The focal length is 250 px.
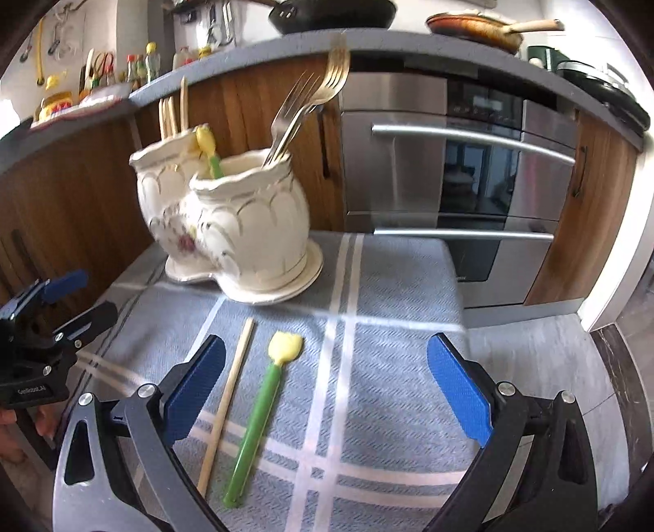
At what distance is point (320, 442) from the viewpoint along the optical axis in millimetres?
124

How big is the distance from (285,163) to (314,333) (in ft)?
0.420

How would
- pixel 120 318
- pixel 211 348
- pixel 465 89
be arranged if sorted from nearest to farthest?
pixel 211 348 → pixel 120 318 → pixel 465 89

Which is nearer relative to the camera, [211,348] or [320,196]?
[211,348]

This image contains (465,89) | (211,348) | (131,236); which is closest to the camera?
(211,348)

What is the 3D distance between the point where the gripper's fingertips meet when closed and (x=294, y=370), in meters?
0.056

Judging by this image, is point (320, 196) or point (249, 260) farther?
point (320, 196)

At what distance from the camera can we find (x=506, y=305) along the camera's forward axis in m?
0.654

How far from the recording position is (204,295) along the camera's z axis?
0.777 ft

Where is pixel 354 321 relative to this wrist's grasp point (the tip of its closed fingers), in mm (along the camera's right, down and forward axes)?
(23, 5, 68)

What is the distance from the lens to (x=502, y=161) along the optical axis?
1.305 feet

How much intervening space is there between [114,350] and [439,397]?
11.49 inches

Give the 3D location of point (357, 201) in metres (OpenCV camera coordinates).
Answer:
(0.068, -0.137, 0.502)

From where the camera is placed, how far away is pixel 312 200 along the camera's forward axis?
50.7cm

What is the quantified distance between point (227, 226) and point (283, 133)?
81mm

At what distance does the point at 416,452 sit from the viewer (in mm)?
109

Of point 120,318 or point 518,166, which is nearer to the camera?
point 120,318

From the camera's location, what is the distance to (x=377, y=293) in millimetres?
217

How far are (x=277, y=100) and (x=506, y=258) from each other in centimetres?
65.7

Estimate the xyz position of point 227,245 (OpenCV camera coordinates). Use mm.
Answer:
(-66, -16, 164)

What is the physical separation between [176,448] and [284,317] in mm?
139

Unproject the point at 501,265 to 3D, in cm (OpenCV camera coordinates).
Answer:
(48.2, -0.7, 55.9)

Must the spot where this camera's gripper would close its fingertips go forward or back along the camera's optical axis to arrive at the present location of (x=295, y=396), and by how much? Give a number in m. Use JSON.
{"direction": "forward", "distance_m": 0.021}

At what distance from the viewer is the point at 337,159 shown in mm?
448

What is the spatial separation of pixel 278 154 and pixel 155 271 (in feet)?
0.776

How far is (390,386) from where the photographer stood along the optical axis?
0.149 metres

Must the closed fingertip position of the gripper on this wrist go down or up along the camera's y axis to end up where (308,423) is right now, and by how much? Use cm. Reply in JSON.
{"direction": "down", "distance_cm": 5.9}
